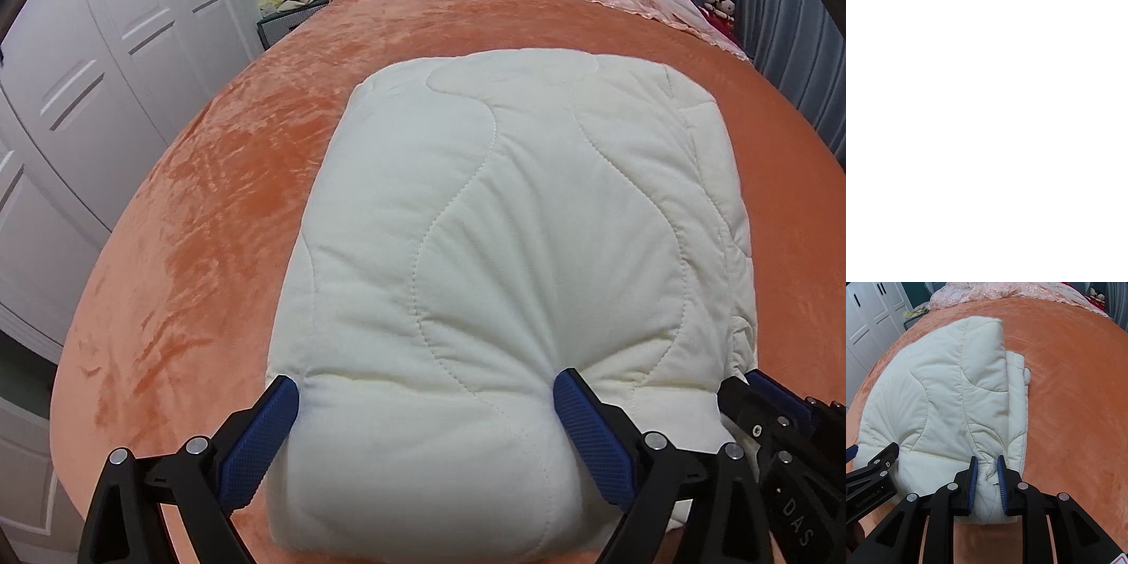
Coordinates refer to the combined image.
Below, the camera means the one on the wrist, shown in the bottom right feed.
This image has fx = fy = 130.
(1) Of the garment seen at (943,390) and the spot at pixel (1034,463), which one is farther from the camera?
1. the garment seen at (943,390) 2. the spot at pixel (1034,463)
Solution: 2.
(2) Give the depth of the spot at pixel (1015,442) relative to the camera.
1. 6.7 cm 2. 66.1 cm 3. 14.3 cm 4. 30.8 cm
Solution: 3.
(3) What is the distance between the spot at pixel (1041,349) and the garment seen at (943,390), measured point to point?
1. 15.3 cm 2. 27.4 cm
Solution: 2.
(4) What's the range from the camera to the spot at pixel (1041,349)?
1. 47.6 cm 2. 9.3 cm 3. 27.7 cm 4. 16.1 cm
Solution: 3.
(5) Looking at this photo, what's the depth of the spot at pixel (950,357)?
1. 29.5 cm 2. 13.8 cm
Solution: 2.
(6) closest to cam between the spot at pixel (956,350) and the spot at pixel (885,491)?
1. the spot at pixel (956,350) 2. the spot at pixel (885,491)
Solution: 2.
(7) please estimate depth for the spot at pixel (925,430)
1. 7.2 cm 2. 2.3 cm 3. 4.0 cm 4. 12.7 cm
Solution: 4.
